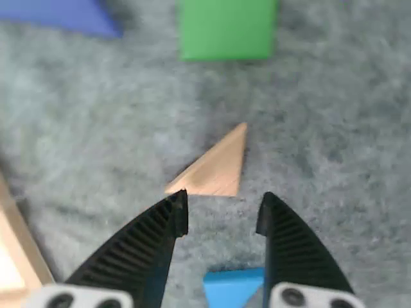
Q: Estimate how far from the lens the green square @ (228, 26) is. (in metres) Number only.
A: 0.107
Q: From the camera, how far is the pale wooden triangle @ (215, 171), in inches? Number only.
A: 5.1
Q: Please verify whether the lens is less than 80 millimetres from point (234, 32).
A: nope
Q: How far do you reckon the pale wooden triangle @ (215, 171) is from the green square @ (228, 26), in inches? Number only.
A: 2.3
